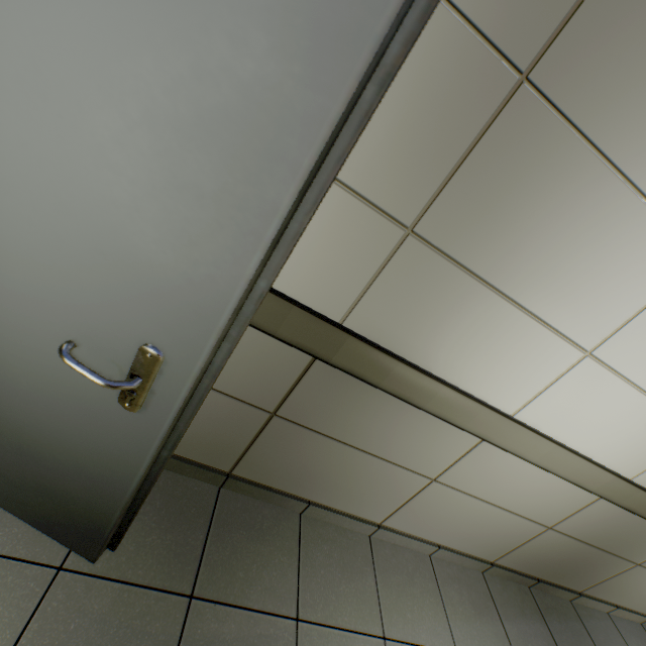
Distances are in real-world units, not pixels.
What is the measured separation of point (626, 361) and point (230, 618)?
202cm

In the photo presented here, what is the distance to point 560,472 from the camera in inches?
68.0

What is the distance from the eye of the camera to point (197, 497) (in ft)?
5.39

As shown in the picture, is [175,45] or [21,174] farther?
[21,174]

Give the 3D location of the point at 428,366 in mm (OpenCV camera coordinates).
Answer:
(459, 191, 1406)

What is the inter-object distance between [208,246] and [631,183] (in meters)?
1.34

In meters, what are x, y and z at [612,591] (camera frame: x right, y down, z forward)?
(2.32, 2.16, 2.60)

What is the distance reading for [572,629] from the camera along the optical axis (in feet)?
7.79

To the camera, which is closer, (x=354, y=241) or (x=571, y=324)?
(x=354, y=241)

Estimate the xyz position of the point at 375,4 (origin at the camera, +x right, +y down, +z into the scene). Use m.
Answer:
(0.08, -0.47, 0.48)

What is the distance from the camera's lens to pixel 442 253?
1.16 meters

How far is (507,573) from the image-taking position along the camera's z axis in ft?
7.68

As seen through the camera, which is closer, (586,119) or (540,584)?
(586,119)

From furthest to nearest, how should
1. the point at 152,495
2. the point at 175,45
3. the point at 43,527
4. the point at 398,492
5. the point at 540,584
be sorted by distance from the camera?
the point at 540,584 > the point at 398,492 > the point at 152,495 > the point at 43,527 > the point at 175,45

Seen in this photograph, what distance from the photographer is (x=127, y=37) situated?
56cm

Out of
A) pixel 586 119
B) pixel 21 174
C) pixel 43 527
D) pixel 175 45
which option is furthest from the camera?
pixel 43 527

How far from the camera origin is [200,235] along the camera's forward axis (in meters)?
0.66

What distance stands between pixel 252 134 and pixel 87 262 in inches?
19.2

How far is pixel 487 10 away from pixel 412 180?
1.40ft

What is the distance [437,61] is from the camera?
0.88 metres

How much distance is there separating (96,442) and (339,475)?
1204 millimetres

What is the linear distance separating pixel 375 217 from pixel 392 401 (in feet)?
2.76

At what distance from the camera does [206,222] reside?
0.65 metres
